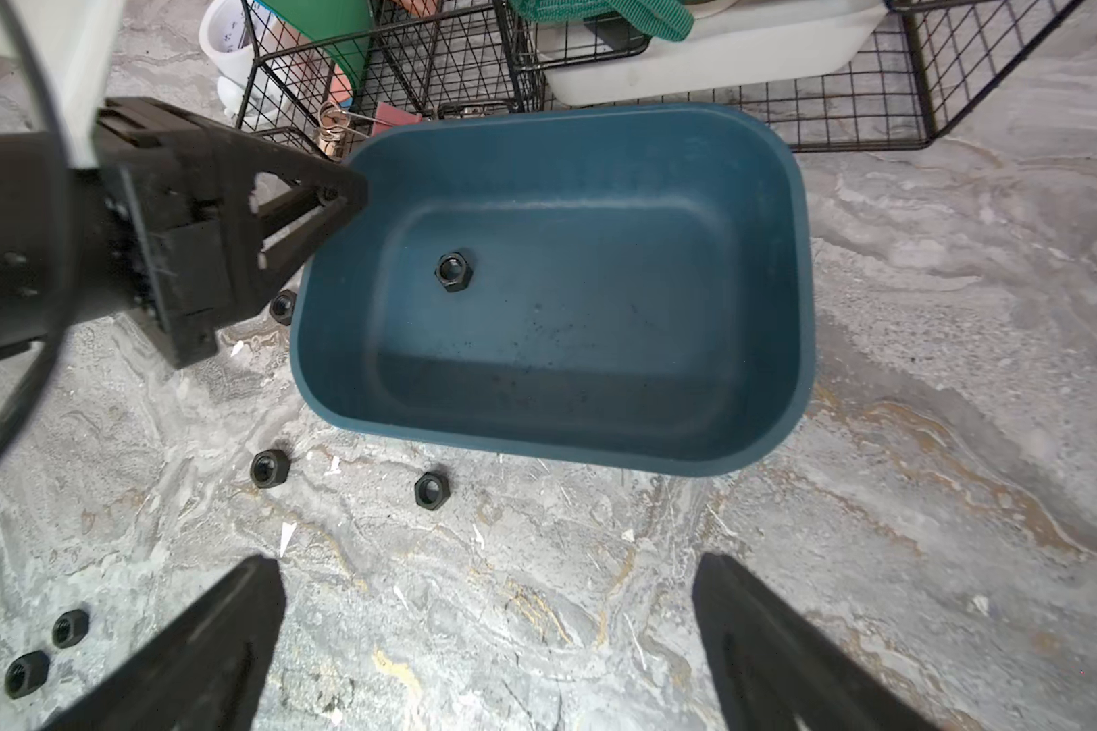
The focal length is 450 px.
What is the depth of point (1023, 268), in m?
0.227
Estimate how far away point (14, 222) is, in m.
0.123
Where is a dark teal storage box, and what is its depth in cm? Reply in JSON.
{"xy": [623, 341], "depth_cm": 26.6}
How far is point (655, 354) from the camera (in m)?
0.259
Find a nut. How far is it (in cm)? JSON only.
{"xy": [271, 465], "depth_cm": 29.8}
